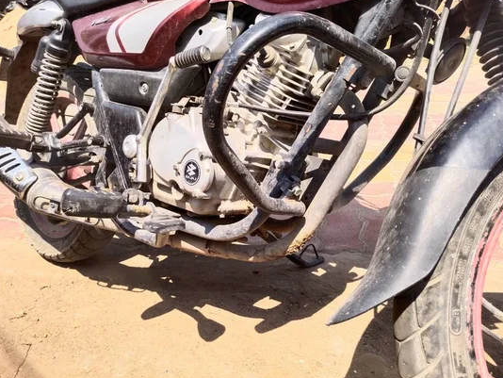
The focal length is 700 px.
Question: From the camera's point of view, is the black spring coil near (497,45) or the rear wheel near (47,226) farther away?
A: the rear wheel B: the black spring coil
Answer: A

Question: Tell me the distance from the viewpoint to the silver engine casing near (241,125).
A: 1.42 m B: 2.80 m C: 0.72 m D: 5.53 m
Answer: A

Question: From end to end, how long is the rear wheel near (47,226)?
A: 0.53 m B: 0.25 m
Answer: A

Question: Estimate the true distance between the silver engine casing near (241,125) and the rear wheel near (47,226).
A: 1.45 m B: 0.82 m
Answer: B

